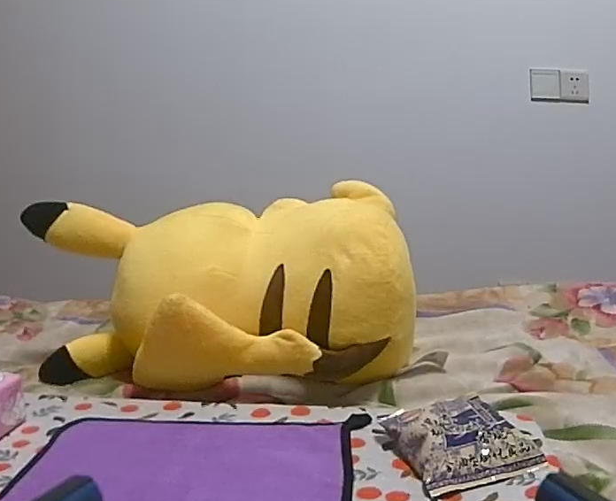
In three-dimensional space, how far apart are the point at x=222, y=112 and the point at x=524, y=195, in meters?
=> 0.871 meters
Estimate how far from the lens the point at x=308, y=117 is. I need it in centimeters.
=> 179.3 centimeters
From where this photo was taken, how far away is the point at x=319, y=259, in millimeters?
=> 757 millimeters
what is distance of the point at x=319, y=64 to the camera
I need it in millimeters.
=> 1767 millimeters
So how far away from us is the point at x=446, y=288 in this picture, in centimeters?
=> 182.6 centimeters
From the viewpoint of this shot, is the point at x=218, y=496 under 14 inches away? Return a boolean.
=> false
